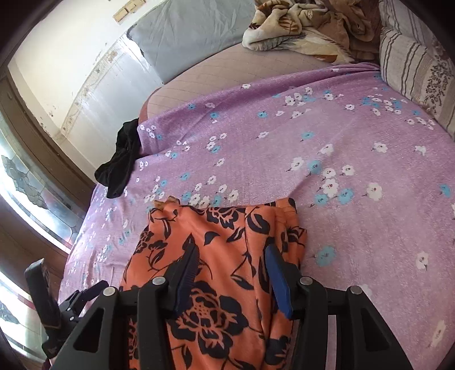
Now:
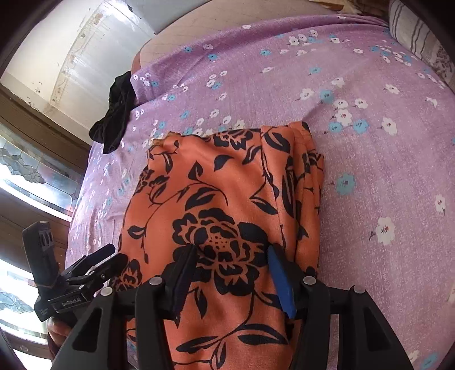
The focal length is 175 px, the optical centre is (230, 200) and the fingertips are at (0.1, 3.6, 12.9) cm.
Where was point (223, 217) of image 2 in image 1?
[207, 289]
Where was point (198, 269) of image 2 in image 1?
[185, 329]
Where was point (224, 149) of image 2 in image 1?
[214, 226]
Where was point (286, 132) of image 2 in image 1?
[267, 213]
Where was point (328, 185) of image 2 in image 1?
[308, 258]
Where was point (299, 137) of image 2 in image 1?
[280, 216]
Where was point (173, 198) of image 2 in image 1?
[168, 266]
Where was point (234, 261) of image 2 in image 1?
[211, 327]
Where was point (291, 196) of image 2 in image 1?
[266, 274]
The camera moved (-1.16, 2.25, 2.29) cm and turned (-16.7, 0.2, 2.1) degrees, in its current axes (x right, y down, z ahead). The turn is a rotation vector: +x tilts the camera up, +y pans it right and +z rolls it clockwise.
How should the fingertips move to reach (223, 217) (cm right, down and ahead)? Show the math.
Match in image 1: (207, 289)
Lens distortion: too large to triangulate
Estimated depth ≈ 13.1 cm
Right of the camera = (x - centre x) * depth / focal length = (223 - 230) * 13.1 / 175 = -0.5 cm
Down from the camera = (y - centre y) * depth / focal length = (217 - 200) * 13.1 / 175 = 1.3 cm
Offset = (right, down, depth) - fingertips = (-0.5, 1.3, 13.1) - (0.1, 3.6, 12.9) = (-0.6, -2.3, 0.2) cm
Would closing now pinch that exact spot? no
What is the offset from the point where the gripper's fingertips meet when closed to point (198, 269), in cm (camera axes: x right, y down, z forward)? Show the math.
Match in image 1: (185, 329)
Lens distortion: too large to triangulate
Estimated depth ≈ 11.8 cm
Right of the camera ≈ -2.4 cm
Down from the camera ≈ 4.9 cm
Offset = (right, down, depth) - fingertips = (-2.4, 4.9, 11.8) - (0.1, 3.6, 12.9) = (-2.5, 1.3, -1.1) cm
Would closing now pinch that exact spot? maybe
